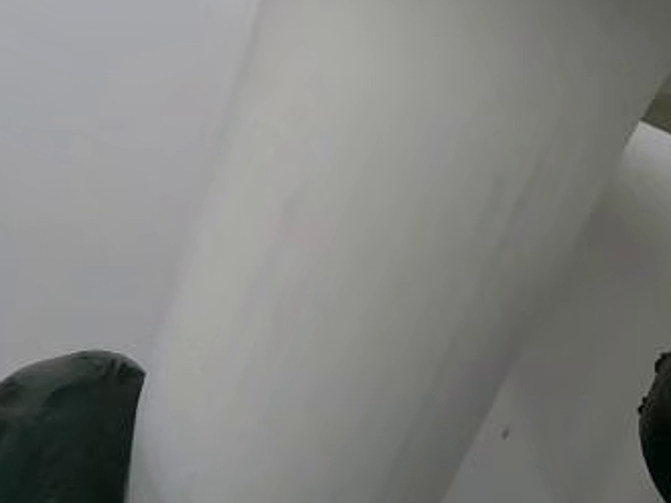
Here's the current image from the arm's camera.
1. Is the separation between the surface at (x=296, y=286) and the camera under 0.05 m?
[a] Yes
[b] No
b
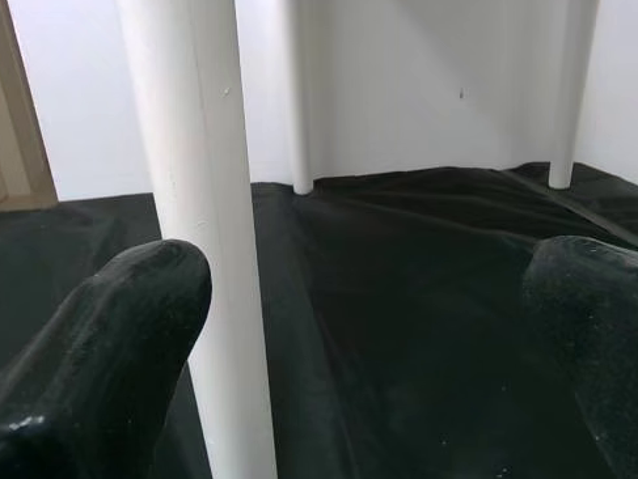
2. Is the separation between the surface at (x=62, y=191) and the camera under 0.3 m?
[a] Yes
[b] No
b
